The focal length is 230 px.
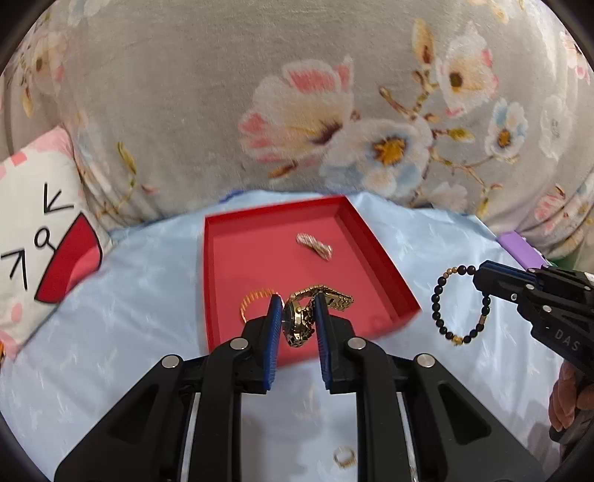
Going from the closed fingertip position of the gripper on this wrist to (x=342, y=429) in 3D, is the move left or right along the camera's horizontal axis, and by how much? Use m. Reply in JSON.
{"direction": "right", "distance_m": 0.047}

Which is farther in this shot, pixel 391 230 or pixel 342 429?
pixel 391 230

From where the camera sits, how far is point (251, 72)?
0.251 m

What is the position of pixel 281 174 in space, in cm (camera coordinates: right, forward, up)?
(-2.8, 39.5, 11.9)

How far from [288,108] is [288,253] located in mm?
225

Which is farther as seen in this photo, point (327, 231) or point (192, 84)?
point (327, 231)

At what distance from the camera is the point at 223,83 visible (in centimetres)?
25.9

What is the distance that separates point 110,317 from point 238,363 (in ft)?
1.054

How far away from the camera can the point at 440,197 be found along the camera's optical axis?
17.98 inches

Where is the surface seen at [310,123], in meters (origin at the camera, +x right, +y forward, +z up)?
(0.020, 0.322, 0.183)

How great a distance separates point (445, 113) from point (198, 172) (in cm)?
46.0

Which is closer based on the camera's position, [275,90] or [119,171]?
[275,90]

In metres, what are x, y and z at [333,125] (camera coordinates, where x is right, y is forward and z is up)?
(0.057, 0.329, 0.184)

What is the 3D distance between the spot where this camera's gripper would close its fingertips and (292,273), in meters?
0.202

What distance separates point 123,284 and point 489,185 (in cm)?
79.9

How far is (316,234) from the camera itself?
0.389 meters

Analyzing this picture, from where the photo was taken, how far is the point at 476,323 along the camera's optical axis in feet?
0.882

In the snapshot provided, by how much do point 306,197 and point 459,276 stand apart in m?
0.321

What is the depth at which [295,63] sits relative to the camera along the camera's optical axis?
0.808 feet

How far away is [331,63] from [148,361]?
465mm

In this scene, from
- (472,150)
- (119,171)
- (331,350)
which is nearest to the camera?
(331,350)

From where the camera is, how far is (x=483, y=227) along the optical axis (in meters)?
0.437

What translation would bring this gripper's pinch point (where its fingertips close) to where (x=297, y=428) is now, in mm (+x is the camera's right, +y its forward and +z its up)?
(0, 44, -157)

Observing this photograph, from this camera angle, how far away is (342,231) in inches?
15.59

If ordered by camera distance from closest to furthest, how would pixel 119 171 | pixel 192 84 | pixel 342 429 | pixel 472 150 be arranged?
1. pixel 342 429
2. pixel 192 84
3. pixel 119 171
4. pixel 472 150

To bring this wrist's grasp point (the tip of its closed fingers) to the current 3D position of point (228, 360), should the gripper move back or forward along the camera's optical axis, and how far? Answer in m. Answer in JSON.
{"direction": "back", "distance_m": 0.067}

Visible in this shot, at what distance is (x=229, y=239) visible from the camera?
0.375 m
